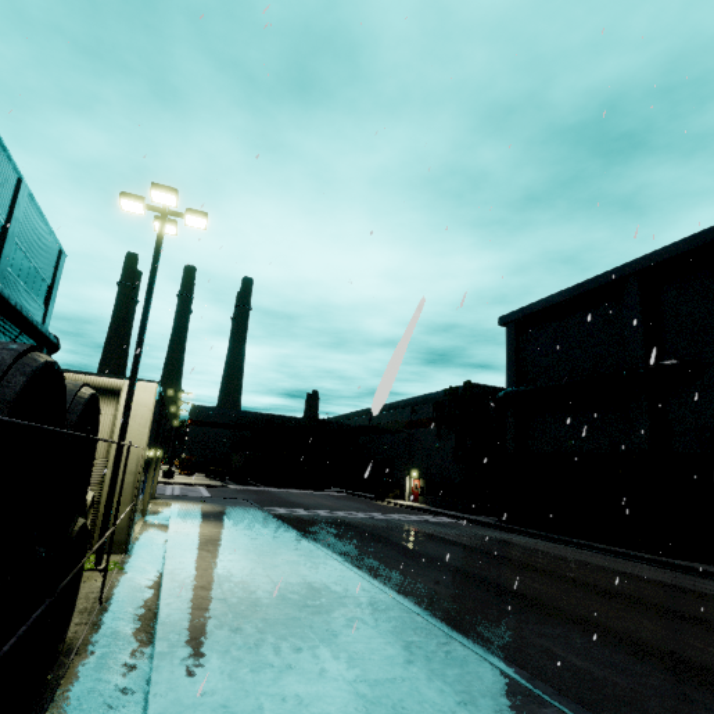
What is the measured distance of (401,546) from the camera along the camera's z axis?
1896 centimetres

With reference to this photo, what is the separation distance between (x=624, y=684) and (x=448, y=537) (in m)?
16.6

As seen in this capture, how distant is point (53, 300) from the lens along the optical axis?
2746 cm

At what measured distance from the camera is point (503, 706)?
569 centimetres

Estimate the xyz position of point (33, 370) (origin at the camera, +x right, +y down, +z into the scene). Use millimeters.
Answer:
(-2481, 112, 3285)

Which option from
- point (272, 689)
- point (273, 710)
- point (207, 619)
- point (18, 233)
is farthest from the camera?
point (18, 233)

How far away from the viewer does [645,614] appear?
1182 centimetres

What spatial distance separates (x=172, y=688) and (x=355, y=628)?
357 centimetres

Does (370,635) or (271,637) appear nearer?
(271,637)

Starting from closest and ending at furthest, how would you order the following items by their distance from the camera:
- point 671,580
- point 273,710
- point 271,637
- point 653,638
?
point 273,710 → point 271,637 → point 653,638 → point 671,580

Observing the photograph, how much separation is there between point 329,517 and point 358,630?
2028cm

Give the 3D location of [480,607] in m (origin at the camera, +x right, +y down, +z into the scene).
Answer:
(3.01, 6.20, 10.96)

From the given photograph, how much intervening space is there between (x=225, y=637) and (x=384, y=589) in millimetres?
4758

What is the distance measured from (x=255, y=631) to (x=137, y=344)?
8042mm

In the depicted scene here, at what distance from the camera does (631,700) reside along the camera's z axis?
6.82 metres

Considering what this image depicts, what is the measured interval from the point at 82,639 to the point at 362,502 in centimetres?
3803

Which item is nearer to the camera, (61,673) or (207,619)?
(61,673)

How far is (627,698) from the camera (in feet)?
22.6

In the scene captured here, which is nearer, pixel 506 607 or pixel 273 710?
pixel 273 710

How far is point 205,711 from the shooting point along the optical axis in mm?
4833

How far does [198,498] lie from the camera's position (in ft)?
96.7

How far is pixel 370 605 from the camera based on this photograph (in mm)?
9401

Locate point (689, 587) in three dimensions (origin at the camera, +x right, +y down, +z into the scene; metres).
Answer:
(11.73, 8.18, 16.12)
